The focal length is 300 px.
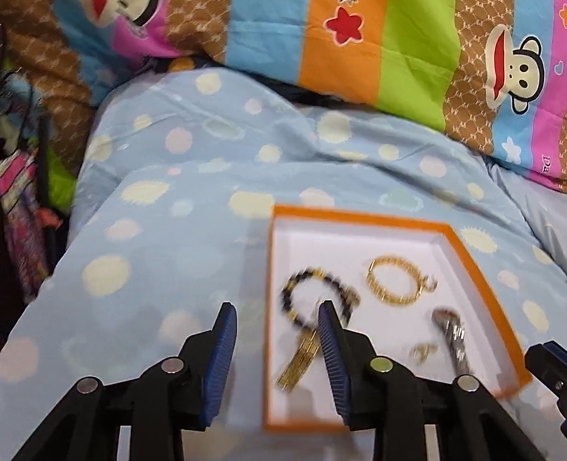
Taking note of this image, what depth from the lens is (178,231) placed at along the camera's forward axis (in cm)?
27.7

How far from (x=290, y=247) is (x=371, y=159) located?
0.678 feet

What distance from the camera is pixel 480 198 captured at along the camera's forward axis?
0.40 m

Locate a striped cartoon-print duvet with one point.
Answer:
(324, 17)

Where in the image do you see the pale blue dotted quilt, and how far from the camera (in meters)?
[161, 256], 0.247 meters

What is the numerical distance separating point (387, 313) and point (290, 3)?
0.46 metres

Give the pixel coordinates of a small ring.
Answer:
[422,350]

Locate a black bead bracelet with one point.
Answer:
[293,282]

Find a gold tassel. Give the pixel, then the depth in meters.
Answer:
(300, 361), 0.183 meters

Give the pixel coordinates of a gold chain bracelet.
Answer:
(372,285)

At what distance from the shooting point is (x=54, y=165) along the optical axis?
0.44 meters

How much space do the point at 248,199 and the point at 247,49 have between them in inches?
11.14

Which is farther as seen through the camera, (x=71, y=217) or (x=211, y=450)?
(x=71, y=217)

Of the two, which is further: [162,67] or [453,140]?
[453,140]

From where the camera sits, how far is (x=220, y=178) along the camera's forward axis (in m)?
0.36

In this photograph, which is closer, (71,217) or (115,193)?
(115,193)

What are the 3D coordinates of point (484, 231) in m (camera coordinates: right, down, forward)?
(0.294, 0.002, 0.359)

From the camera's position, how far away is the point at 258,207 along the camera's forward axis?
0.32m

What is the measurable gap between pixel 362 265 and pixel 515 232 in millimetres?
312

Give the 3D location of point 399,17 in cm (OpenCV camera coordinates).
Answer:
(20.1, -36.2, 37.8)

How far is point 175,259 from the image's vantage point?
24.7cm

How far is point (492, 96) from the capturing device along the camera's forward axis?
432 mm

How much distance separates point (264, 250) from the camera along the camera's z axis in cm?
27.2
